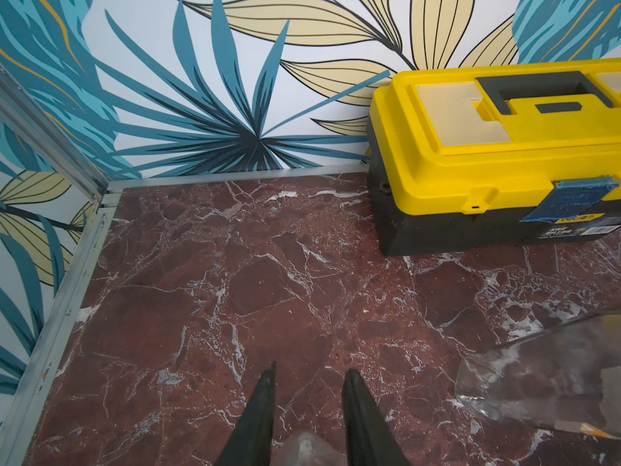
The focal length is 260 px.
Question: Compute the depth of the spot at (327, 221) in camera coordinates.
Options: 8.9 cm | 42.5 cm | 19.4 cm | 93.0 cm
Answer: 42.5 cm

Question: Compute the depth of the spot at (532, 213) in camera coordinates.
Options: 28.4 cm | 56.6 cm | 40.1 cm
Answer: 28.4 cm

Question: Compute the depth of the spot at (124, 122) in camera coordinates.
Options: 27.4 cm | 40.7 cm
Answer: 40.7 cm

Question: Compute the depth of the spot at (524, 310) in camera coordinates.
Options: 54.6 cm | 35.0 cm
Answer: 35.0 cm

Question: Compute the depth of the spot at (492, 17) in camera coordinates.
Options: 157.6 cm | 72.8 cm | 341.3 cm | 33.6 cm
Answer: 33.6 cm

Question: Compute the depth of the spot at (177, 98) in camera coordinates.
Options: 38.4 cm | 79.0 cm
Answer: 38.4 cm

